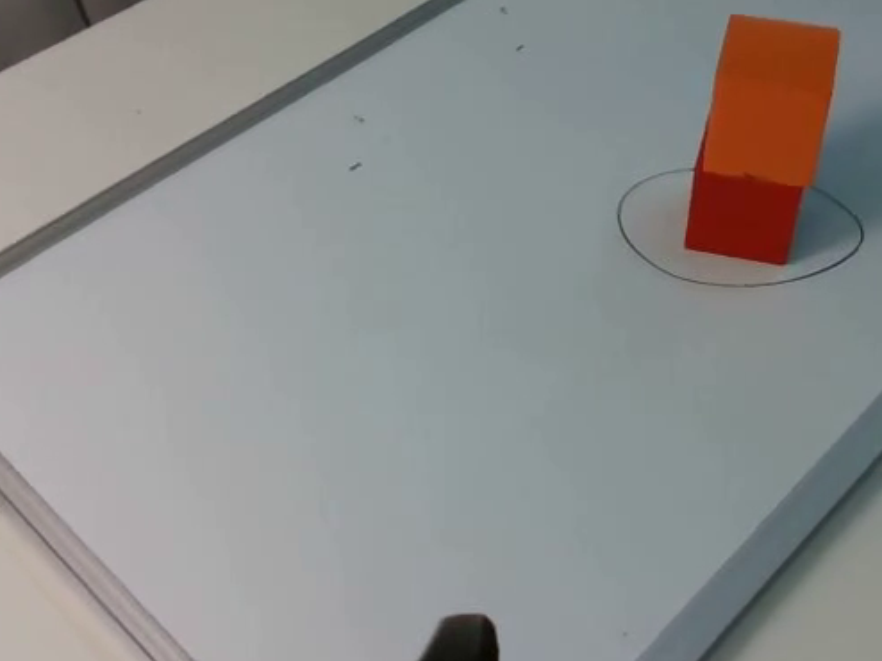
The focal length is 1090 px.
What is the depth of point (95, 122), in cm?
64.1
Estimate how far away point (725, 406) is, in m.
0.482
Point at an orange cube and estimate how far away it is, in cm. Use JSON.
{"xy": [775, 99], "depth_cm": 46.6}
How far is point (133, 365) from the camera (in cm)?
51.2
